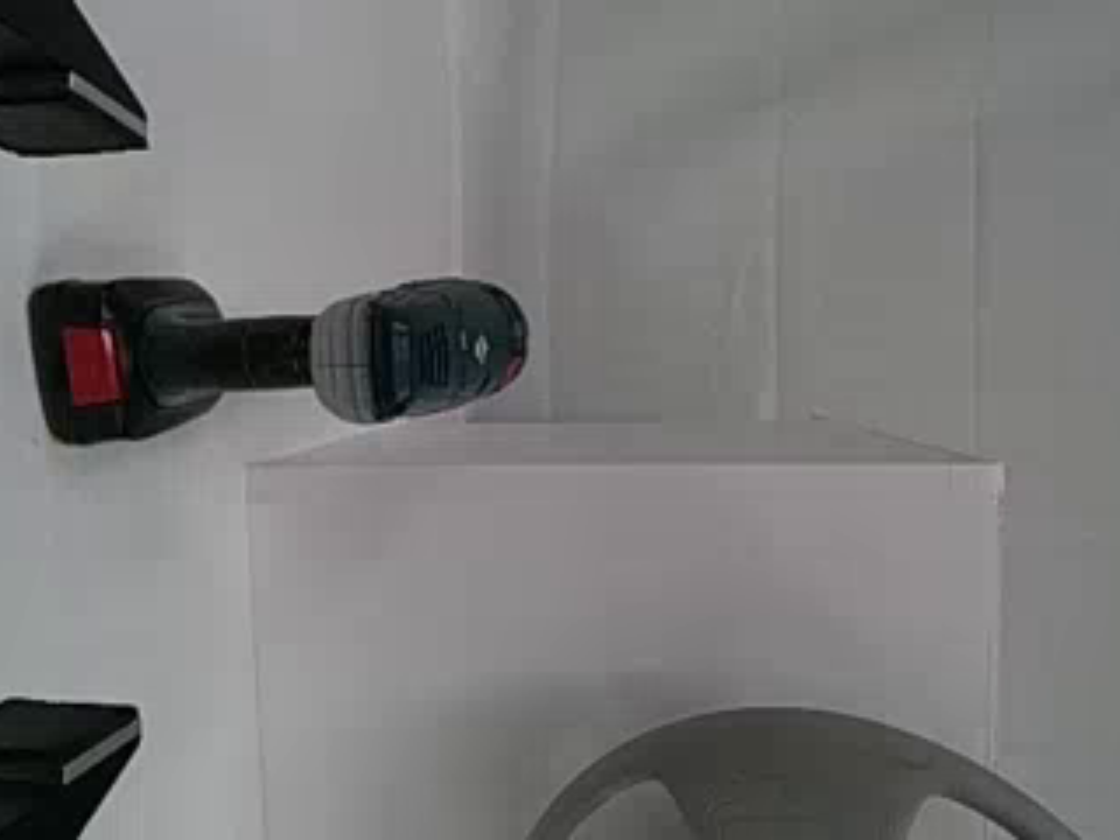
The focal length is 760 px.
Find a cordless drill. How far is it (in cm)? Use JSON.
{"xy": [407, 351], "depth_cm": 24.2}
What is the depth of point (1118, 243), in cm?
87.1
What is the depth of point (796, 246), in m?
0.925
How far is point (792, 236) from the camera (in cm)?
92.6
